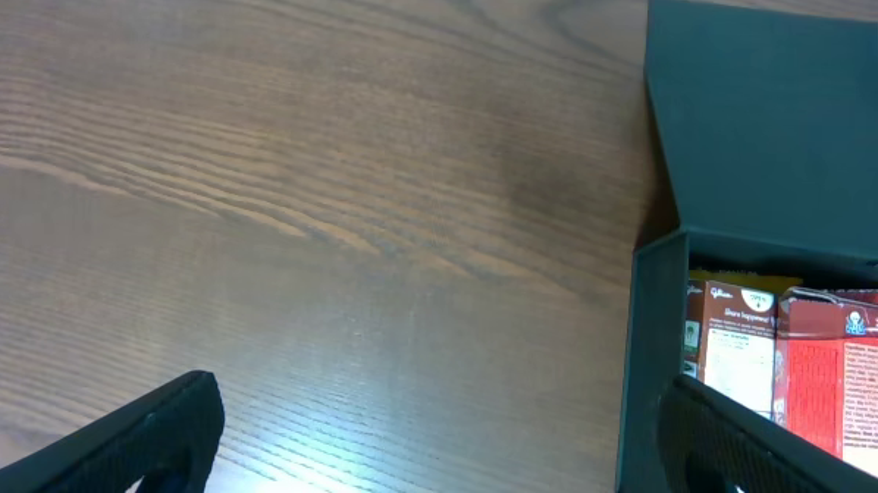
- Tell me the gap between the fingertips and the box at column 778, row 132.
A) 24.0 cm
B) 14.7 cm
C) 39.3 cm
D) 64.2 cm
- C) 39.3 cm
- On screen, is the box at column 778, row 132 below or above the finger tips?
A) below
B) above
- B) above
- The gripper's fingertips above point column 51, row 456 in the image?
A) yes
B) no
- A) yes
